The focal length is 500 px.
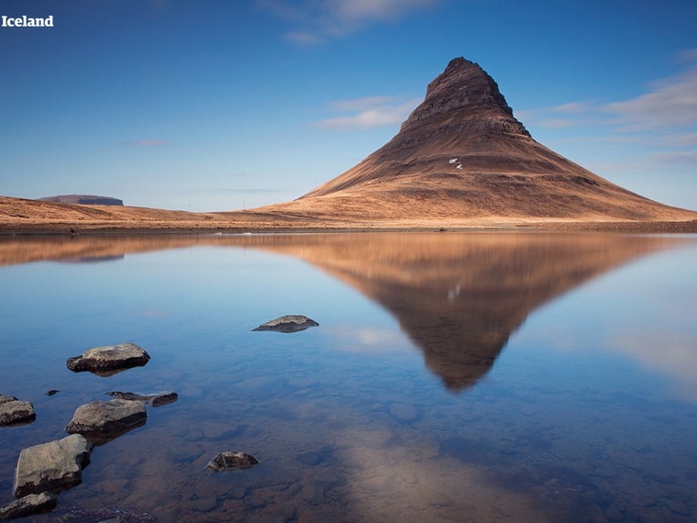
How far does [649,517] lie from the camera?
5.14m

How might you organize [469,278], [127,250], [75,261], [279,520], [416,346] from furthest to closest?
1. [127,250]
2. [75,261]
3. [469,278]
4. [416,346]
5. [279,520]

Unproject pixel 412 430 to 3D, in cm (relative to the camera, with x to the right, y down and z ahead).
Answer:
(89, 237, 702)

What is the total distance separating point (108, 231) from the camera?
234 feet

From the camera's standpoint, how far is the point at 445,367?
9896mm

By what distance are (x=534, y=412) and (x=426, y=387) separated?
70.3 inches

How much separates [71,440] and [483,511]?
195 inches

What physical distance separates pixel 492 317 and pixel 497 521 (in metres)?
10.1

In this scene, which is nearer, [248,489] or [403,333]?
[248,489]

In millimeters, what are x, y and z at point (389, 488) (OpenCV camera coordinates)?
(453, 2534, 5588)

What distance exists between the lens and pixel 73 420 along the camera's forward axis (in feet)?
22.7

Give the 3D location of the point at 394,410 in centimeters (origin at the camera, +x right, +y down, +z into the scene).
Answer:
(71, 230, 774)

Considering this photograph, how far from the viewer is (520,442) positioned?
6.72m

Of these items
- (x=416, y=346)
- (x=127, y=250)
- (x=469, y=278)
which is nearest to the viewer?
(x=416, y=346)

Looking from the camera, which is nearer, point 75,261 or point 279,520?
point 279,520

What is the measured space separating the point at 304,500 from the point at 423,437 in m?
2.12

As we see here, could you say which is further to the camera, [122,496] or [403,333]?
[403,333]

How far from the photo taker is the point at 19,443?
21.0ft

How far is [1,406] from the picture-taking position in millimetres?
7247

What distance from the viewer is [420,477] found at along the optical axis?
19.0 ft

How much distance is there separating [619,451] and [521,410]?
4.95ft

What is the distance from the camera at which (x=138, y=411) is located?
736 cm

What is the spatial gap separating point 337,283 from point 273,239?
40136 millimetres
